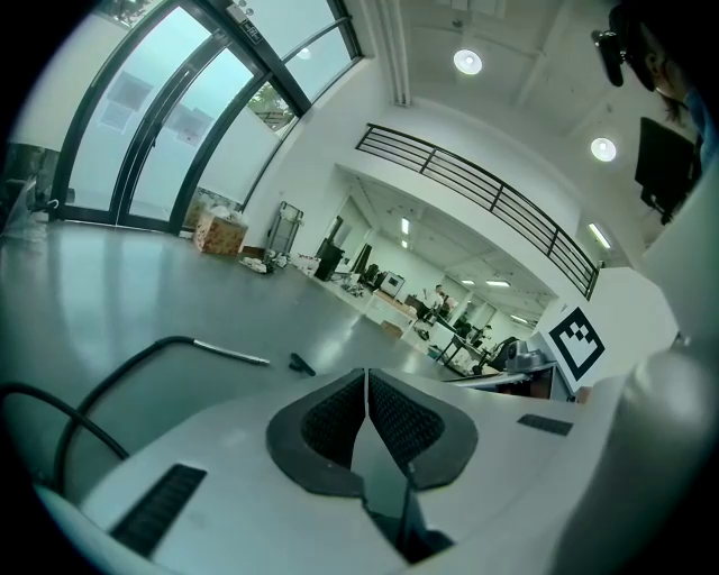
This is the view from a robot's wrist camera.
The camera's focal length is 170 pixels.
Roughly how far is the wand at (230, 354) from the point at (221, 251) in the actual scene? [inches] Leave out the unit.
69.2
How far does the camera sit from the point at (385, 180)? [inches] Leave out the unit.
108.2
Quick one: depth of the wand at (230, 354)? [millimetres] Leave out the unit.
837
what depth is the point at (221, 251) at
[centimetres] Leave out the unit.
187.4
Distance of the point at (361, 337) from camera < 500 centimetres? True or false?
True.
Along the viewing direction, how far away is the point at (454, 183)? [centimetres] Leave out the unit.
262.0
